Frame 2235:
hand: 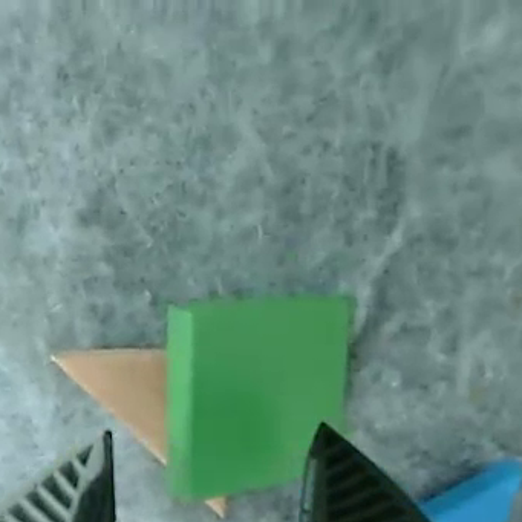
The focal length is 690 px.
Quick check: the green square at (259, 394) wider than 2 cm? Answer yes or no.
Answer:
yes
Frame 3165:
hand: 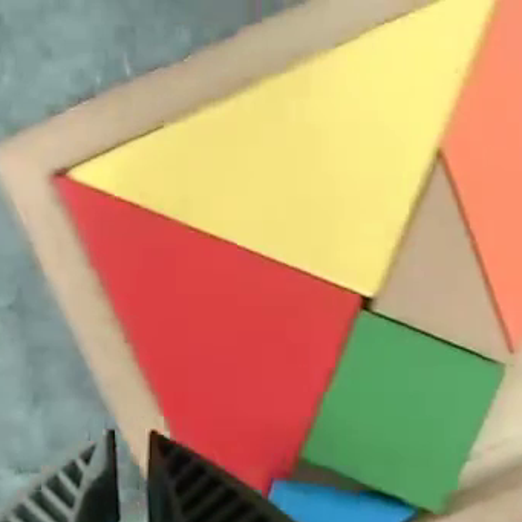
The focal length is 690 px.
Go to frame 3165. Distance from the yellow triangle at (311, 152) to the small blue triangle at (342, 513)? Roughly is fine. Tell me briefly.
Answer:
About 8 cm, straight-line.
